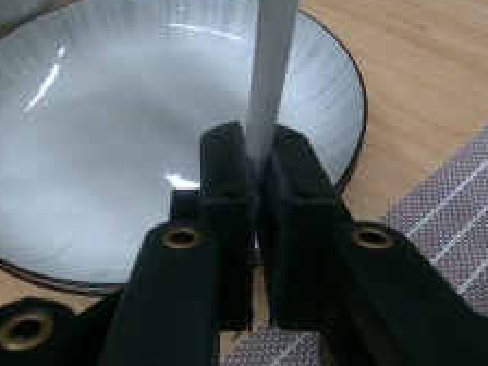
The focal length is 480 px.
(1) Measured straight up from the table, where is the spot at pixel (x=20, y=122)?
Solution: Its height is 1.5 cm.
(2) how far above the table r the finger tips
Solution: I'd estimate 7.9 cm.
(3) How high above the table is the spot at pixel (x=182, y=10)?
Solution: Its height is 3.0 cm.
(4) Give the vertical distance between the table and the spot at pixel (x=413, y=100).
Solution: It's 0.0 cm up.
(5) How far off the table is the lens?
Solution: It's 16.5 cm up.
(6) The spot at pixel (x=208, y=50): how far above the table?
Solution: Its height is 1.7 cm.
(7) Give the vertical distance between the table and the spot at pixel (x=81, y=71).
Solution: Its height is 1.5 cm.
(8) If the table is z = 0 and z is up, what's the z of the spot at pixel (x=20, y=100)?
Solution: Its height is 1.9 cm.
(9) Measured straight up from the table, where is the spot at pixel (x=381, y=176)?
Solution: It's 0.0 cm up.
